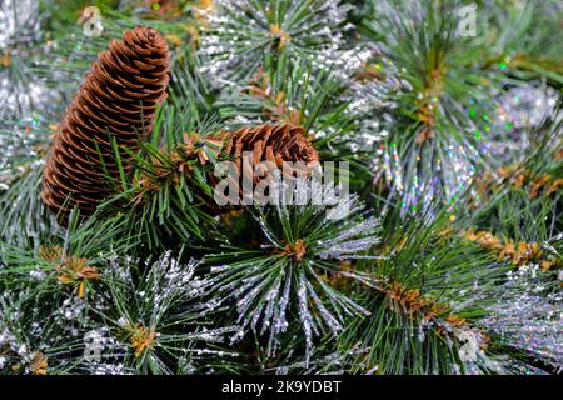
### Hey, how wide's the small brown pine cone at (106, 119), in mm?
roughly 33mm

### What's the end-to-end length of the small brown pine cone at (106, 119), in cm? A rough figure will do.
I'd put the small brown pine cone at (106, 119) at 9cm.

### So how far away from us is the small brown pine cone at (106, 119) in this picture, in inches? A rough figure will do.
Roughly 18in.

